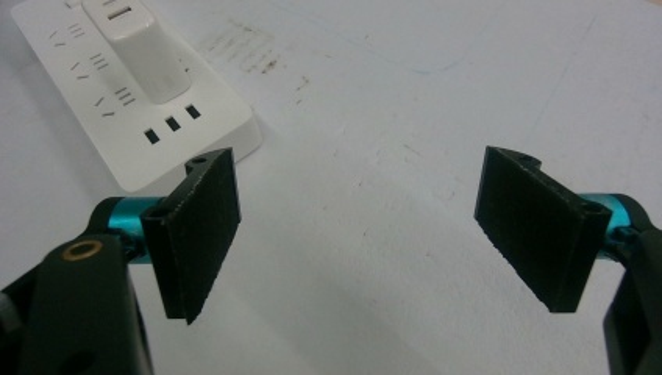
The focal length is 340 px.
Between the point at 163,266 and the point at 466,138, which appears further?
the point at 466,138

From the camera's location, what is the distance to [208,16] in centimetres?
29.8

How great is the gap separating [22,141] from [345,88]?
232mm

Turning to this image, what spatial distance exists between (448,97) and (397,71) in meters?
0.04

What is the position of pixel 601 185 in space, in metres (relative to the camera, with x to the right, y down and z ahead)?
(0.172, -0.001, 0.213)

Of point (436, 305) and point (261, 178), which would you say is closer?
point (436, 305)

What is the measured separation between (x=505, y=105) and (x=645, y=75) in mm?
117

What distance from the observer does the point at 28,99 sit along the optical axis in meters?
0.26

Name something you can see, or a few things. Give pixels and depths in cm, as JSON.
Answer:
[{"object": "charger", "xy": [138, 47], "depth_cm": 17.7}, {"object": "strip", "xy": [141, 100], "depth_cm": 21.2}]

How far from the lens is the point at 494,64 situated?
0.27 meters

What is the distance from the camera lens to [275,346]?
0.565ft

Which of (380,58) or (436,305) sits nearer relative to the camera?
(436,305)

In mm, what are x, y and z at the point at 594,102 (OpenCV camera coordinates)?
(192, -62, 245)

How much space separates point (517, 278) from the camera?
18.6cm

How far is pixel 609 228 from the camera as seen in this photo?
0.259 feet

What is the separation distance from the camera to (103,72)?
0.23 meters

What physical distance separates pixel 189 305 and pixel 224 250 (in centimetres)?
2.2

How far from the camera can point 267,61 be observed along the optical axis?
269 millimetres
